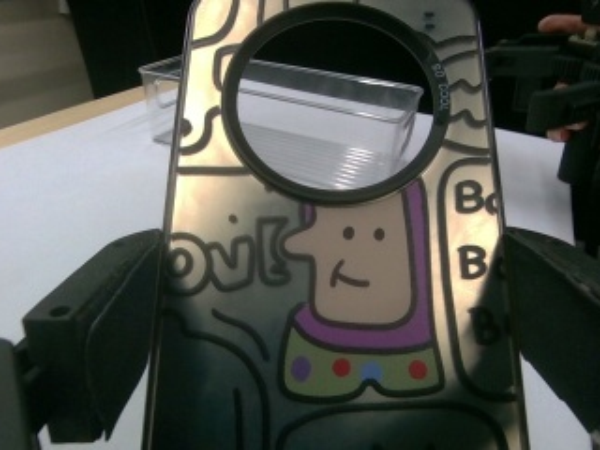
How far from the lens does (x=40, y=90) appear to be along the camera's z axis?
152.7 cm

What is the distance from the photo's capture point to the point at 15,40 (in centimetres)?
139.1

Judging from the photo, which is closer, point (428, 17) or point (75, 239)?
point (428, 17)

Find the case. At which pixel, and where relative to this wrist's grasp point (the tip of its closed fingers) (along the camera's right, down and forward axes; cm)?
(344, 282), offset (0.2, 0.4, -3.2)

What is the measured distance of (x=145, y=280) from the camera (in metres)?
0.078

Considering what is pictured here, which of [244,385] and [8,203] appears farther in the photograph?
[8,203]

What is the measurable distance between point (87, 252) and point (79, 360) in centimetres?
24.0

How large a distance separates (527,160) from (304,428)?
1.497 feet

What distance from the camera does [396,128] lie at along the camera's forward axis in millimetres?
317

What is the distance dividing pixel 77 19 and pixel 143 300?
1.406 m

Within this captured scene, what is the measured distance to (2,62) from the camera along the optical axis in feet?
4.503

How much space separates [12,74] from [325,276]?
5.805ft

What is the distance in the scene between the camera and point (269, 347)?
0.078 meters

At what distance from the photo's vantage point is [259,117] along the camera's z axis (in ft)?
1.158

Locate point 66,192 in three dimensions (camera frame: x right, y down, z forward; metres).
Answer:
(-0.193, -0.027, 0.331)

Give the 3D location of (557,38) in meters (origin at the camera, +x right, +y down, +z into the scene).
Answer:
(0.200, -0.145, 0.317)

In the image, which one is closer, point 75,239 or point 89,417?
point 89,417

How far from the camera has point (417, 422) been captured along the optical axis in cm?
7.6
